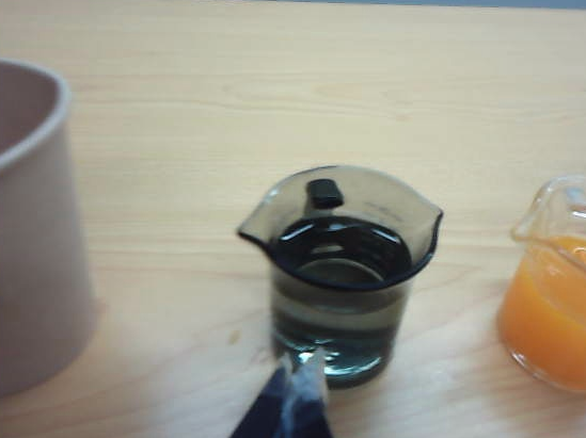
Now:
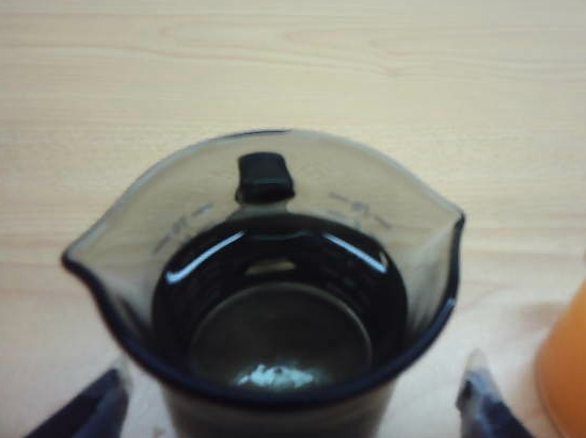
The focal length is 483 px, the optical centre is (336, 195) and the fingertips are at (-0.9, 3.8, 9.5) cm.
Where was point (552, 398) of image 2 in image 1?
[506, 333]
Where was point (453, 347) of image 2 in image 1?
[442, 305]
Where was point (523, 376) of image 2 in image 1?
[488, 322]
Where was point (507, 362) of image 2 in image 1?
[478, 314]
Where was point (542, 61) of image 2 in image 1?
[517, 106]
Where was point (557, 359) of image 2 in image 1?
[508, 308]
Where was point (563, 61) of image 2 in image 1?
[533, 105]
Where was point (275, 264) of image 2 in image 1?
[330, 246]
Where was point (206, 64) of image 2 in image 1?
[261, 114]
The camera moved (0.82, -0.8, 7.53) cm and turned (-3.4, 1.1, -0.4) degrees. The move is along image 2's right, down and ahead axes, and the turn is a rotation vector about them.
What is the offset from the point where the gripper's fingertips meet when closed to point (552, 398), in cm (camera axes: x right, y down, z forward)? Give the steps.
Match in image 1: (506, 333)
Lens distortion: small
Corrected for the turn = (506, 333) rotated by (3.4, -1.1, 0.4) degrees = (492, 303)
Parallax in y = 303 - 398 = -95 px
Pixels from centre = 303 - 195 = 108 px
Depth = (focal length × move down - pixels from centre × move ahead) / parallax = (483 × (-0.8) - 108 × 7.53) / (-95) = (-386.4 - 813.24) / (-95) = -1199.64 / (-95) = 12.6 cm
Right of the camera = (x - centre x) × depth / focal length = (552 - 336) × 12.6 / 483 = 5.6 cm
Down from the camera = (y - centre y) × depth / focal length = (398 - 195) × 12.6 / 483 = 5.3 cm
Offset = (right, down, depth) - fingertips = (5.6, 5.3, 12.6) - (-0.9, 3.8, 9.5) = (6.5, 1.5, 3.1) cm
Would closing now pinch that exact spot? no
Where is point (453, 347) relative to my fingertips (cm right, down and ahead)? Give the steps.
Match in image 1: (442, 305)
Lens distortion: small
Corrected for the turn = (442, 305) rotated by (3.4, -1.1, 0.4) degrees = (430, 276)
Parallax in y = 276 - 347 = -71 px
Pixels from centre = 276 - 195 = 81 px
Depth = (focal length × move down - pixels from centre × move ahead) / parallax = (483 × (-0.8) - 81 × 7.53) / (-71) = (-386.4 - 609.93) / (-71) = -996.33 / (-71) = 14.0 cm
Right of the camera = (x - centre x) × depth / focal length = (453 - 336) × 14.0 / 483 = 3.4 cm
Down from the camera = (y - centre y) × depth / focal length = (347 - 195) × 14.0 / 483 = 4.4 cm
Offset = (right, down, depth) - fingertips = (3.4, 4.4, 14.0) - (-0.9, 3.8, 9.5) = (4.3, 0.6, 4.5) cm
Would closing now pinch that exact spot? no
